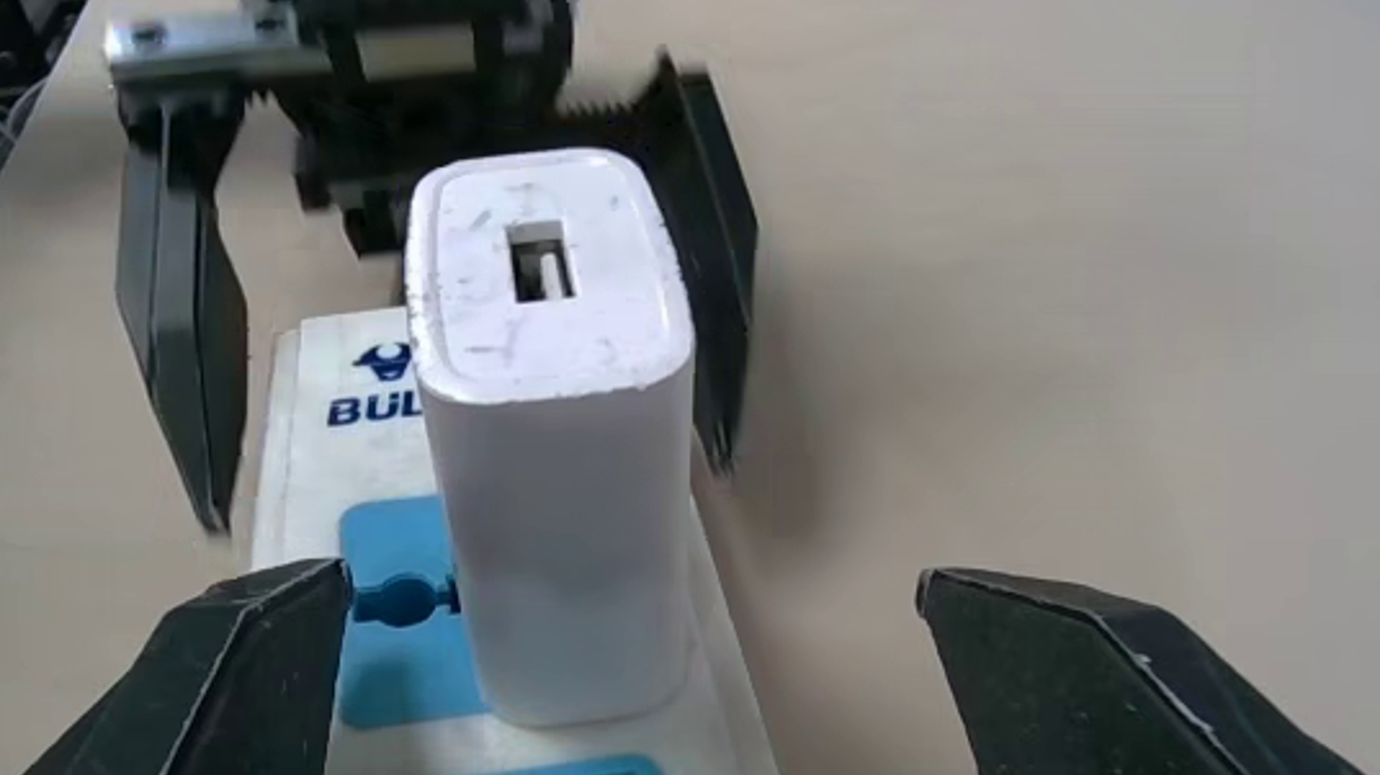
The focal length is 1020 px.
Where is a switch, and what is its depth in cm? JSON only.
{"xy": [544, 420], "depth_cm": 8.7}
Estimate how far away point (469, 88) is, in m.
0.168
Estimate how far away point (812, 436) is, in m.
0.173
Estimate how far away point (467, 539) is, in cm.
9.7
